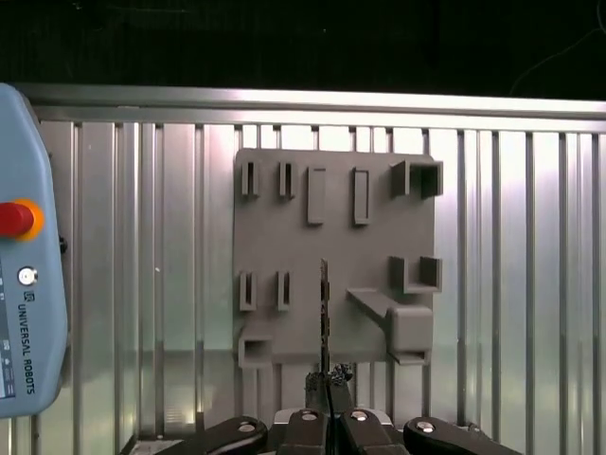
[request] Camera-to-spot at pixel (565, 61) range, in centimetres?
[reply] about 130.1 cm
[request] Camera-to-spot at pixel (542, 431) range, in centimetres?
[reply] about 41.3 cm
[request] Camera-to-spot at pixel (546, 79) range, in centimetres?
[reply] about 129.2 cm
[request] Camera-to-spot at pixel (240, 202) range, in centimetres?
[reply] about 37.8 cm
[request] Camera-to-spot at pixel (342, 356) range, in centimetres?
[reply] about 38.7 cm
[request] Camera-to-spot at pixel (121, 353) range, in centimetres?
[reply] about 37.5 cm
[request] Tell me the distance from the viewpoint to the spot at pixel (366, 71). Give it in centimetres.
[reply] about 121.0 cm
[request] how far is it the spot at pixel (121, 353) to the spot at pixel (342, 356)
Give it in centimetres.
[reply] about 22.3 cm
